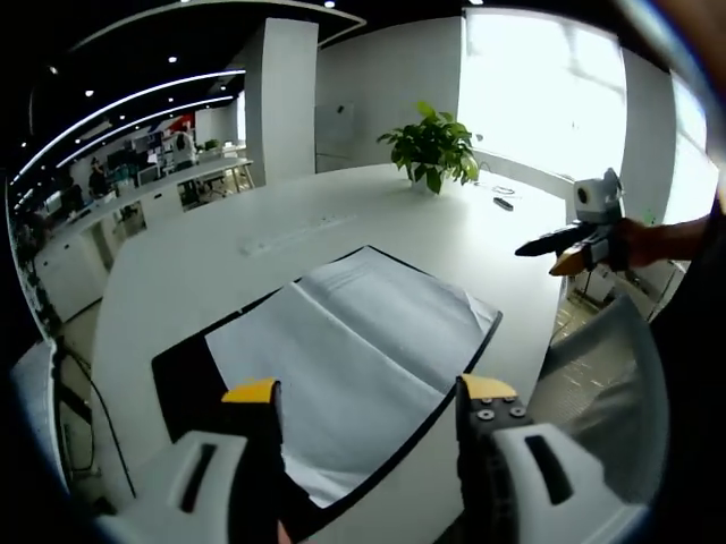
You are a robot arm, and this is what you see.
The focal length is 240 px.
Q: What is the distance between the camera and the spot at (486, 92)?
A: 169.5 centimetres
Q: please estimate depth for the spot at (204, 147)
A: 368.5 centimetres
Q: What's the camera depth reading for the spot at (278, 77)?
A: 192.3 centimetres
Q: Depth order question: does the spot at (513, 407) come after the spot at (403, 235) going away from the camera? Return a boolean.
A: False
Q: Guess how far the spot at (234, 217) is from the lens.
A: 69.1 centimetres
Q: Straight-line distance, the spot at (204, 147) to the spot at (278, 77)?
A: 301.0 centimetres
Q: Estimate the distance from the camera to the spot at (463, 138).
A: 77.3 centimetres
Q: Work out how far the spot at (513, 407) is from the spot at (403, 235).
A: 53.3 centimetres
